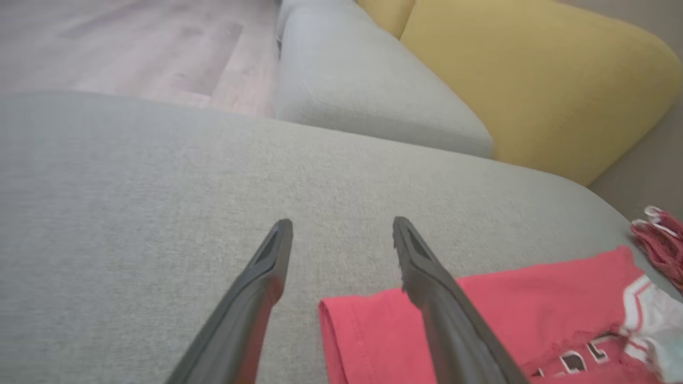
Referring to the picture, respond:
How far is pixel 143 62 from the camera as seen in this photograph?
110.6 cm

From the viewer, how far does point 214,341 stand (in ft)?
0.19

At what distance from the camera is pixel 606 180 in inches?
28.77

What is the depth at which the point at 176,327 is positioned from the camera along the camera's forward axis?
0.15 meters

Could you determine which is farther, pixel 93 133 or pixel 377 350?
pixel 93 133

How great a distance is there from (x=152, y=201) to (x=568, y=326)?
0.36 metres

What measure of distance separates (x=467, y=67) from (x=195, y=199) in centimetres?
100.7

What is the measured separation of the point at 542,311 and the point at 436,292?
0.22 metres

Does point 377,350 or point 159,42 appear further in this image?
point 159,42

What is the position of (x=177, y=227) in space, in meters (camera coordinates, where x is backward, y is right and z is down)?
(-0.193, -0.123, 0.018)

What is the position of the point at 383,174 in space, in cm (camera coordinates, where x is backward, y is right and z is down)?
(-31.9, 5.1, -3.6)

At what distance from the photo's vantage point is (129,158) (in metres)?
0.23

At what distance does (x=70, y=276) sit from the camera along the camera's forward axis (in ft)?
0.50

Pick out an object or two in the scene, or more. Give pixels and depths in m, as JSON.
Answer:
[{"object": "garment", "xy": [533, 309], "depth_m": 0.215}, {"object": "yellow cushion", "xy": [533, 80], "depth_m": 0.664}]

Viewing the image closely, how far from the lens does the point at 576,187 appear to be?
1.738ft

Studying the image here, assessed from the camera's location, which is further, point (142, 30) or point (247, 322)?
point (142, 30)

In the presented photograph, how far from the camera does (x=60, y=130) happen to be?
235 millimetres

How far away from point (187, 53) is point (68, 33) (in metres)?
0.51
